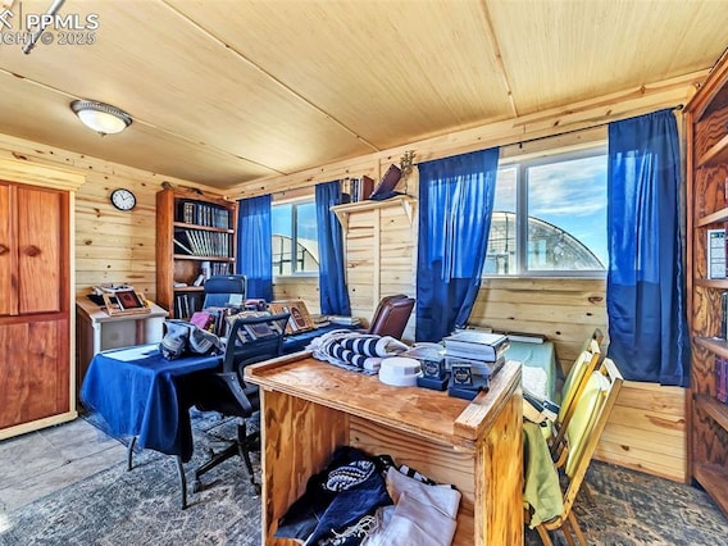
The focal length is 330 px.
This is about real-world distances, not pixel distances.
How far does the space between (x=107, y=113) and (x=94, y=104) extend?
3.4 inches

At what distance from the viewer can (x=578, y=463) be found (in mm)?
1227

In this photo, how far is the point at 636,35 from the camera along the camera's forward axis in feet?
5.70

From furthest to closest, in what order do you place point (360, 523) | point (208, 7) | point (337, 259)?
point (337, 259)
point (208, 7)
point (360, 523)

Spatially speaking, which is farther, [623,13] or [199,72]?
[199,72]

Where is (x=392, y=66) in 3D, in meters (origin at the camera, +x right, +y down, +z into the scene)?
(0.16, -1.20, 1.94)

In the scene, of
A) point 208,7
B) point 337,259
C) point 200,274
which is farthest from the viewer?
point 200,274

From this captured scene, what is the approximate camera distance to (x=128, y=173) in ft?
11.8

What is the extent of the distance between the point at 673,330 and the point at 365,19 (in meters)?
2.40

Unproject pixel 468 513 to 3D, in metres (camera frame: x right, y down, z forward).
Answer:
(0.33, 0.76, 1.07)

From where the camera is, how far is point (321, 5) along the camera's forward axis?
4.90 feet

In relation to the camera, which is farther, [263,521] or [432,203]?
[432,203]

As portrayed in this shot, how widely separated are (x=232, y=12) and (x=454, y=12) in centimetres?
102

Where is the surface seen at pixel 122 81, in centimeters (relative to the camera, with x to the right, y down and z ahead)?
(-150, -119, 200)

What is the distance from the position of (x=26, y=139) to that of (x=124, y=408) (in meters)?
2.78

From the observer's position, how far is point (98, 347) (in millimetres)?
2837

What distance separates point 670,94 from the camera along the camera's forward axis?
83.7 inches

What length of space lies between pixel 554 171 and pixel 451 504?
238 cm

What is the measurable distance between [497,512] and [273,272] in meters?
3.68

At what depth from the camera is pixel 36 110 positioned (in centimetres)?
235

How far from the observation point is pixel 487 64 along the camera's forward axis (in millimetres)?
1955

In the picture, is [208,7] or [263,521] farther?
[208,7]

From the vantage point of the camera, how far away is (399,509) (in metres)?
1.03
